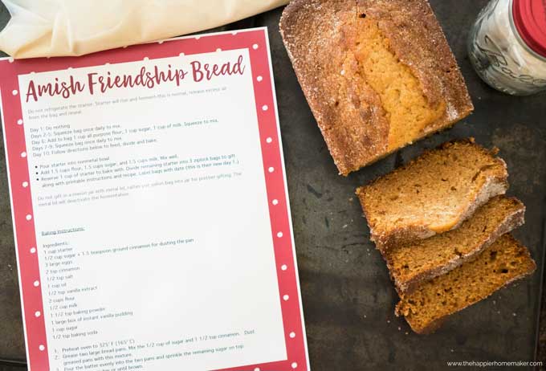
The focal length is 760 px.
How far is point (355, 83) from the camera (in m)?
0.545
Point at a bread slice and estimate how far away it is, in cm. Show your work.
Pixel: (432, 193)
Edge pixels: (368, 223), (503, 161)
Size in pixels = sqrt((503 - 368)**2 + (223 - 161)**2) = 149 px
True size ~ 11.0 cm
Distance from the camera = focal length * true size / size in pixels = 760 * 11.0 / 149 = 56.1 cm
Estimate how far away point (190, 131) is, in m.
0.580
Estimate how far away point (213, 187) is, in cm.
58.1
